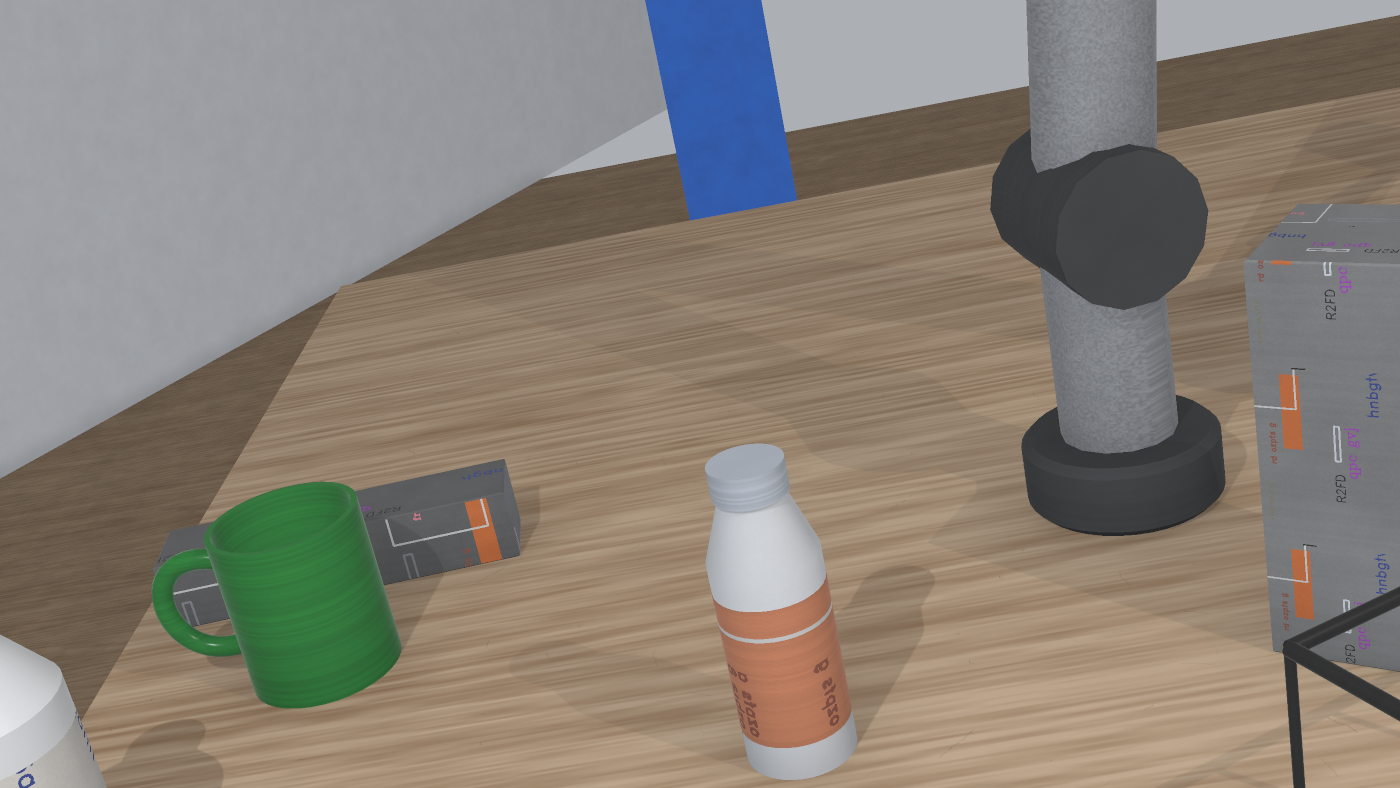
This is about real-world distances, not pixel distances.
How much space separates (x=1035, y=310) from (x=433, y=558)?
0.414 meters

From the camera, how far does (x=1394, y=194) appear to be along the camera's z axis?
1.128 meters

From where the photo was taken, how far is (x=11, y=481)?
142.38 inches

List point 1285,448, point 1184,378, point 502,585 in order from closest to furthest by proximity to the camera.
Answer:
point 1285,448 < point 502,585 < point 1184,378

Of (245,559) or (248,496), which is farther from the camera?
(248,496)

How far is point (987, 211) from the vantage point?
4.136 feet

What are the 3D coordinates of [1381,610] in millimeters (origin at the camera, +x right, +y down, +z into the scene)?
(186, 59, 465)

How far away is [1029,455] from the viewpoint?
80.7 cm

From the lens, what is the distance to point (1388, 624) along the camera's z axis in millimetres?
644

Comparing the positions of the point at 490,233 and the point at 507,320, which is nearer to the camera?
the point at 507,320

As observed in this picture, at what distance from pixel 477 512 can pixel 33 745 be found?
0.304 metres

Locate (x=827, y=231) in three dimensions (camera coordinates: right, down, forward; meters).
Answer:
(0.096, -0.123, 1.291)

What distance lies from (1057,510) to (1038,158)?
165 mm

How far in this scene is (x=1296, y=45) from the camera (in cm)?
485.4

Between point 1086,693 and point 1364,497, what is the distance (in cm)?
13.1

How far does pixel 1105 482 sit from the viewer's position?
0.773 m

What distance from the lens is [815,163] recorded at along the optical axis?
4.692 meters
